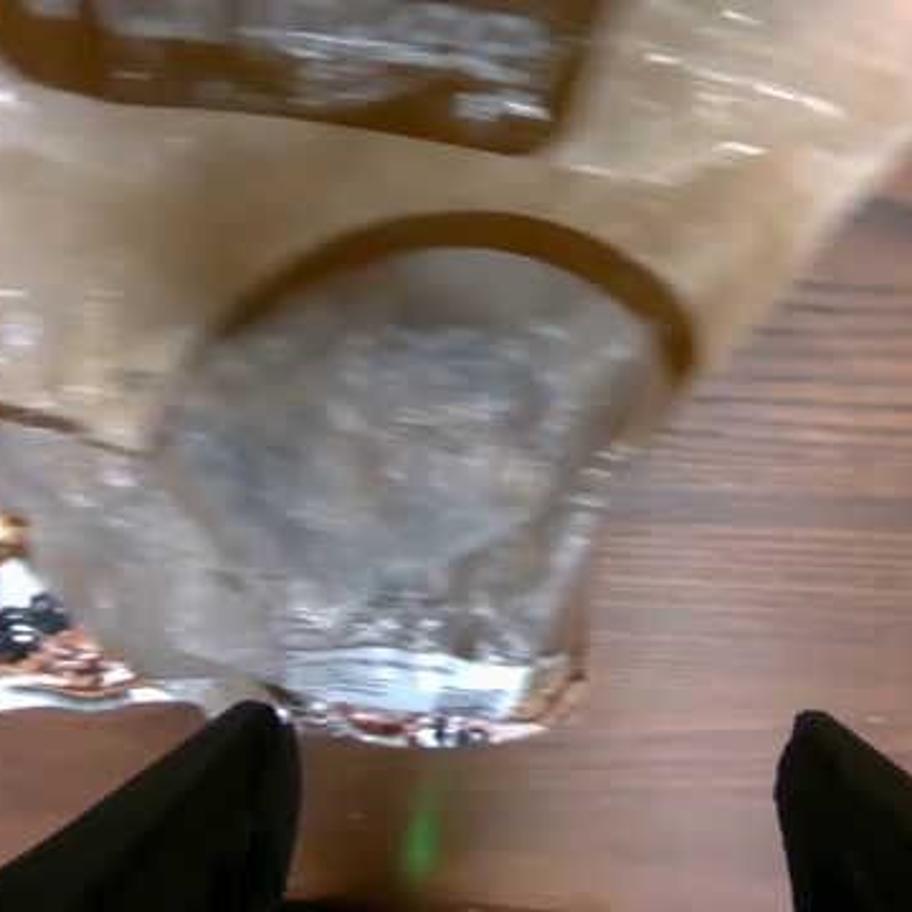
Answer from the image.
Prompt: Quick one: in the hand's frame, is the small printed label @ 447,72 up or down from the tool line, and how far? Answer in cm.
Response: Up 7.1 cm.

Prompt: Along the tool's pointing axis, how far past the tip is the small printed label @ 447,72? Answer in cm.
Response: 3.2 cm.

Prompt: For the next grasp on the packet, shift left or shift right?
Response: Left.

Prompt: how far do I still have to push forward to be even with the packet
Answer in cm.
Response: 3.5 cm.

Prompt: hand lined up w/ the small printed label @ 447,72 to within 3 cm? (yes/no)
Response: No.

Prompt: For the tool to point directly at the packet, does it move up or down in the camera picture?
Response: Up.

